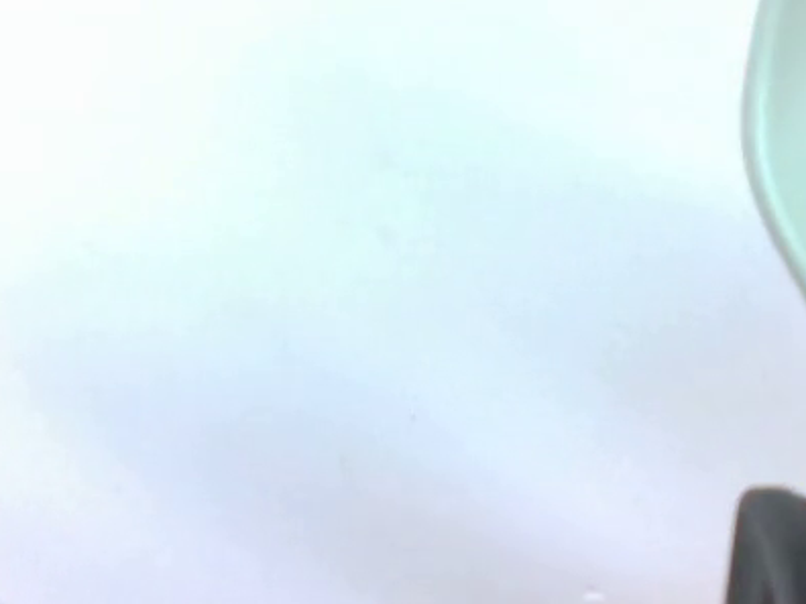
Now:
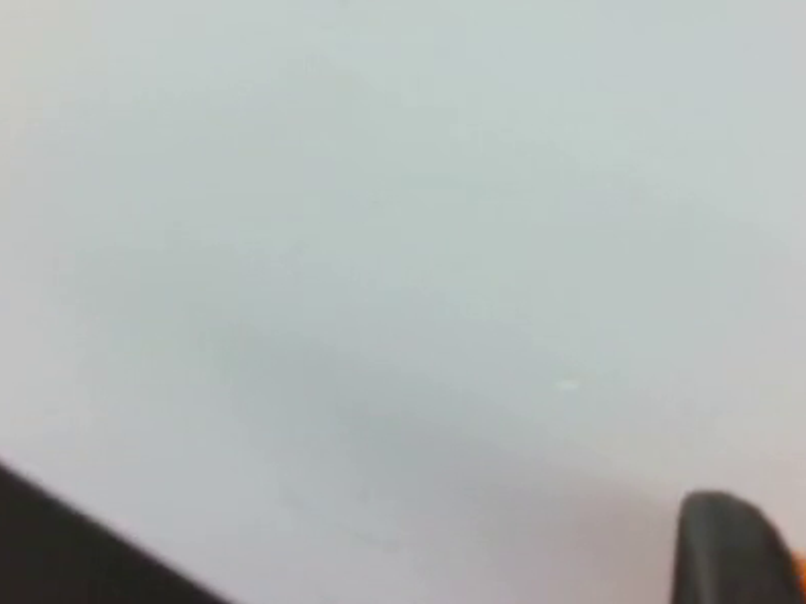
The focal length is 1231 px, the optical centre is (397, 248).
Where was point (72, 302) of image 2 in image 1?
[110, 500]
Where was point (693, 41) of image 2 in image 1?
[689, 291]
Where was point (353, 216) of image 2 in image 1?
[378, 432]
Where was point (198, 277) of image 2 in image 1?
[231, 482]
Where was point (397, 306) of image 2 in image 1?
[419, 517]
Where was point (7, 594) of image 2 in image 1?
out of view
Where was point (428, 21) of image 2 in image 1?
[449, 261]
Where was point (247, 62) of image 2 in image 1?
[283, 289]
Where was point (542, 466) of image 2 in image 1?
out of view
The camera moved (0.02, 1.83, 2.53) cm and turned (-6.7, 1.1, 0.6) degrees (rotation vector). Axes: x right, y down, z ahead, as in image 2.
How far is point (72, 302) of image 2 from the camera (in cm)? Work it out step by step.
Same point in image 1: (110, 500)
Lens distortion: small
With the camera's turn undone = (110, 500) rotated by (6.7, -1.1, -0.6) degrees = (92, 357)
Disparity in y = 357 − 302 = 55 px
Pixels from centre = 357 − 248 = 109 px
Depth = (focal length × move down − pixels from centre × move ahead) / disparity = (1231 × 1.83 − 109 × 2.53) / 55 = (2252.73 − 275.77) / 55 = 1976.96 / 55 = 35.9 cm
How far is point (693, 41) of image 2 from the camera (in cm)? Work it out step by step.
Same point in image 1: (689, 291)
Lens distortion: small
With the camera's turn undone = (689, 291) rotated by (6.7, -1.1, -0.6) degrees = (665, 144)
Disparity in y = 144 − 41 = 103 px
Pixels from centre = 144 − 248 = -104 px
Depth = (focal length × move down − pixels from centre × move ahead) / disparity = (1231 × 1.83 − (-104) × 2.53) / 103 = (2252.73 − (-263.12)) / 103 = 2515.85 / 103 = 24.4 cm
